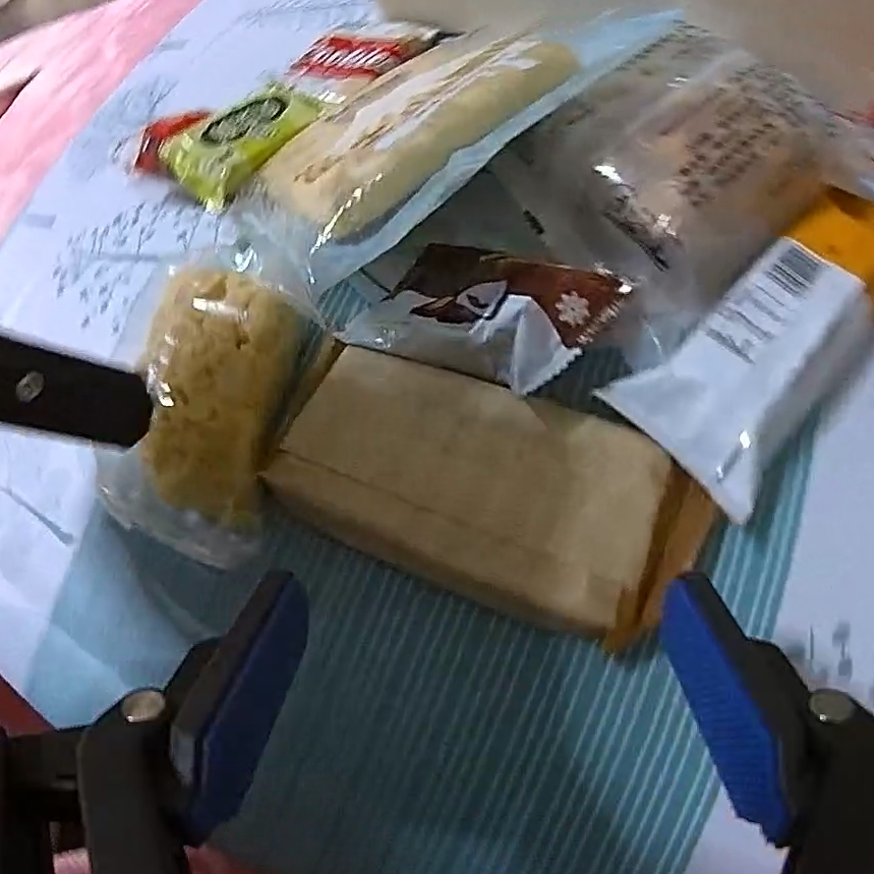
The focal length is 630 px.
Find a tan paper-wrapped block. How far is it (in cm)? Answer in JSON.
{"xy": [483, 479], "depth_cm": 17.4}
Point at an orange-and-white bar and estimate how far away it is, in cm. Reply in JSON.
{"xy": [789, 337], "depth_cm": 16.8}
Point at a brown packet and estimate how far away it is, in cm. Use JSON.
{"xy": [514, 306], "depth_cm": 18.0}
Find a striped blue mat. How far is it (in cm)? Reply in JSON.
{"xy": [483, 754], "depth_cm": 15.6}
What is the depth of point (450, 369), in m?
0.193
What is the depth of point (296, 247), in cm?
19.1
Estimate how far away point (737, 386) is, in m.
0.166
